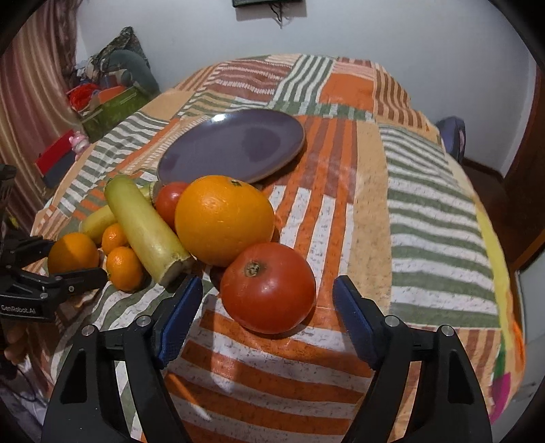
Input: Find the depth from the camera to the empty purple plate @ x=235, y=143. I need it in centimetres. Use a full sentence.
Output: The empty purple plate @ x=235, y=143 has a depth from the camera of 27 cm.
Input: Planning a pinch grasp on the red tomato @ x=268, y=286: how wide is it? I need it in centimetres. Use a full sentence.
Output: For the red tomato @ x=268, y=286, the width is 5 cm.
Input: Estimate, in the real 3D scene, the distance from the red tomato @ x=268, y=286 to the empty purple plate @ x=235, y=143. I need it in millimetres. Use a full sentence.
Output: The actual distance between the red tomato @ x=268, y=286 and the empty purple plate @ x=235, y=143 is close to 230 mm.
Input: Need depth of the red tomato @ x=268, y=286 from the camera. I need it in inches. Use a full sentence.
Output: From the lens, the red tomato @ x=268, y=286 is about 4 in away.
